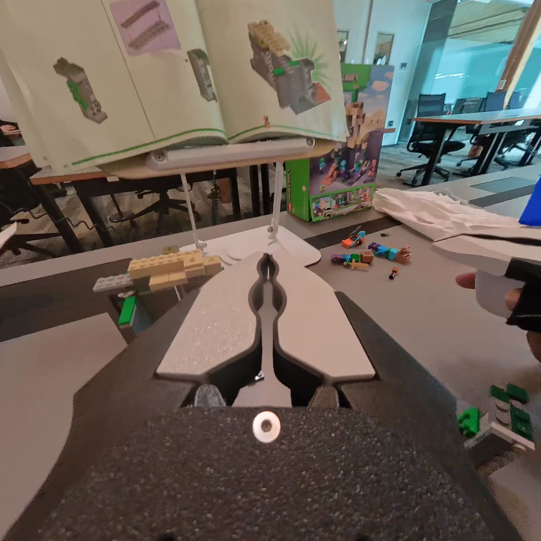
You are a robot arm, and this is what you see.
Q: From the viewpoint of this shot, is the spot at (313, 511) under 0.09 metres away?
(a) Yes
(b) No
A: (a) Yes
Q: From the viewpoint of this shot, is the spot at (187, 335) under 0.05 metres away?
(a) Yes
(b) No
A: (b) No
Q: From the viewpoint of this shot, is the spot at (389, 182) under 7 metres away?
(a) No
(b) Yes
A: (b) Yes
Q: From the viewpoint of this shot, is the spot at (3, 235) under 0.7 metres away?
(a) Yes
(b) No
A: (a) Yes
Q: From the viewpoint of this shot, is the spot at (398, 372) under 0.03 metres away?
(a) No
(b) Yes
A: (a) No
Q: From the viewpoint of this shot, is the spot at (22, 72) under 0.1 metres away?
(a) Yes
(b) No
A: (b) No
